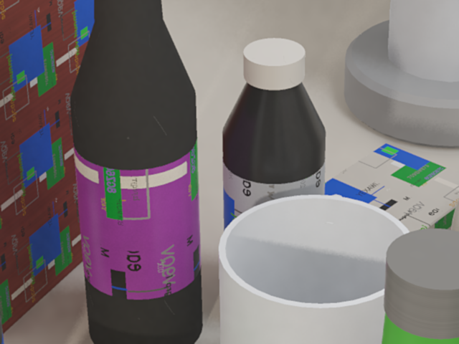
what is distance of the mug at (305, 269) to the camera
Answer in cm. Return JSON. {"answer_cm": 70.7}
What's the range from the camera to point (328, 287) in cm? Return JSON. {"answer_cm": 71.2}
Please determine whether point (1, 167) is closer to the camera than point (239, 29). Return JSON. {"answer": true}
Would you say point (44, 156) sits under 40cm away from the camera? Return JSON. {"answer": false}
